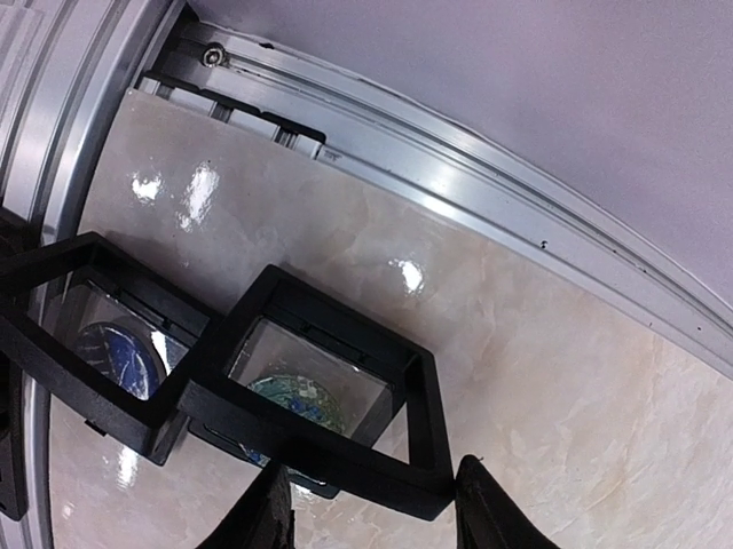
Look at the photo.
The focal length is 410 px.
(1) Find the depth of the round dark blue badge at (121, 355). (Unit: cm) A rough figure will do. Leave out the unit.
Solution: 13
(2) Looking at this photo, is the surface at (443, 309) or the metal rail at (458, 172) farther from where the picture was taken?
Solution: metal rail at (458, 172)
(3) please estimate depth for the surface at (399, 238)
(Unit: cm) A rough figure will do. Leave out the unit.
Solution: 15
